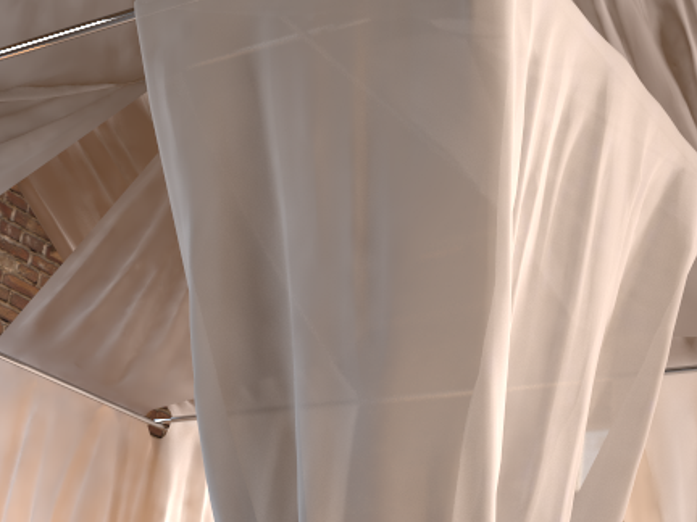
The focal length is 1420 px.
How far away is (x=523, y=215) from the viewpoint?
2.04 metres

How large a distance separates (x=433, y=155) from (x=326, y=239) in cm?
18

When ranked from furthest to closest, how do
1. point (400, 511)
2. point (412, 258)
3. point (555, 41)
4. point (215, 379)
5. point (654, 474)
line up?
point (654, 474)
point (555, 41)
point (215, 379)
point (412, 258)
point (400, 511)

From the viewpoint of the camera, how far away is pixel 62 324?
406 cm

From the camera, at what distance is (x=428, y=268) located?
183cm

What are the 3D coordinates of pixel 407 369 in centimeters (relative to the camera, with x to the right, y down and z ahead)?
(7, 14, 178)

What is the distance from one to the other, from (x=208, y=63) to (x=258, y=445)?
1.98ft

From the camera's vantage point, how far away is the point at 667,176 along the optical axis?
244cm

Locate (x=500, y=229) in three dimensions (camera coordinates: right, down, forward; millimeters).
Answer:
(194, -39, 1819)

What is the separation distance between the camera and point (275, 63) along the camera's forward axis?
2120 millimetres

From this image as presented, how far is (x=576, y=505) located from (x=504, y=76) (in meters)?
0.65

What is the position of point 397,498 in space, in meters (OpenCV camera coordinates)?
(0.06, 0.29, 1.73)

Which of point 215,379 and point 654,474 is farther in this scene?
point 654,474

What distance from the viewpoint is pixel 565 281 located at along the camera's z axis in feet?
6.77

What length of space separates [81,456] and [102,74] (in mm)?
1347

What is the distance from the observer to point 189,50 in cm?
224

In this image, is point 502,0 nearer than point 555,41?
Yes

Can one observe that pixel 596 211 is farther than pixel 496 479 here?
Yes

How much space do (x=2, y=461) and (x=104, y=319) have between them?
1.60 feet

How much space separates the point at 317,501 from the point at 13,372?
2508 millimetres

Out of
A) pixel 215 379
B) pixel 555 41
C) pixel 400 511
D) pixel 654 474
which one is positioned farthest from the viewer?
pixel 654 474

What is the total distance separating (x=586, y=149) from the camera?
84.9 inches

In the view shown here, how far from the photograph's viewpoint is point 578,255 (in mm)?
2077
